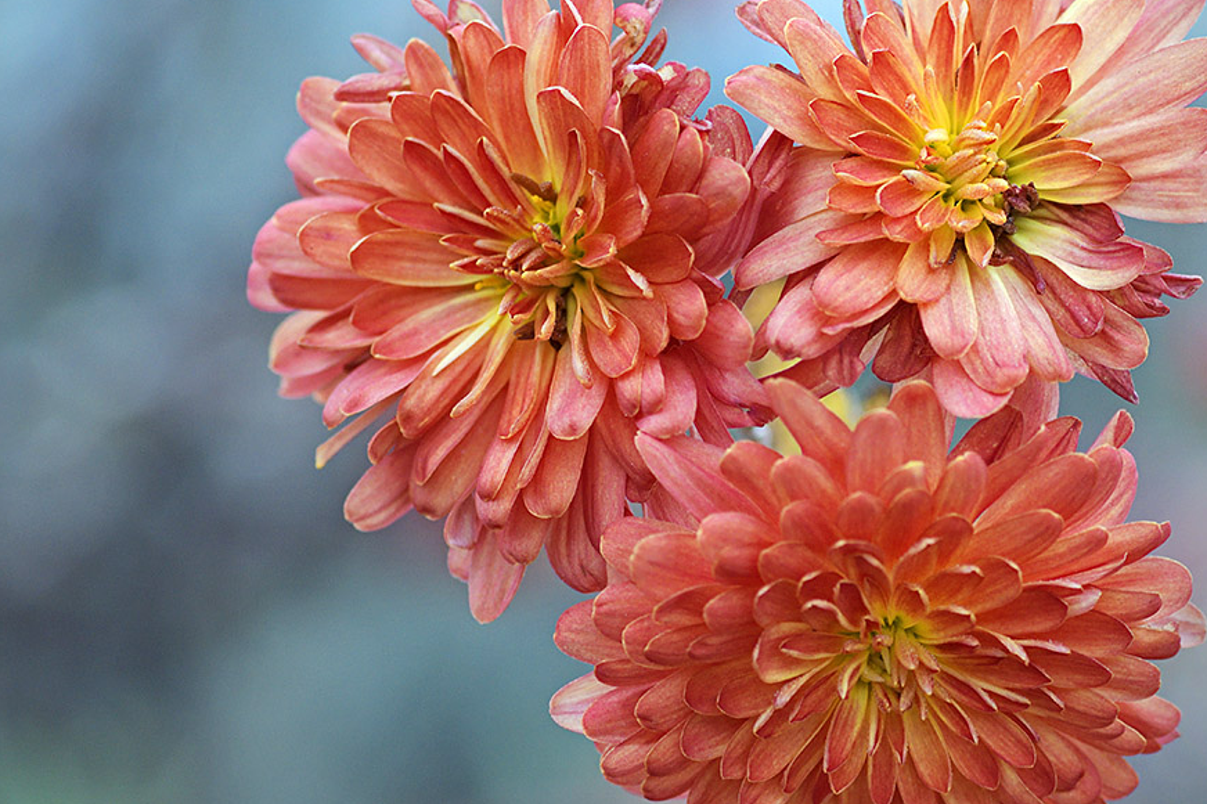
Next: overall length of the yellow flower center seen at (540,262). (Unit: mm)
14 mm.
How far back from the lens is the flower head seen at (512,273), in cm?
12.4 cm.
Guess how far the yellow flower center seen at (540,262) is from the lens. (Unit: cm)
12.4 cm.
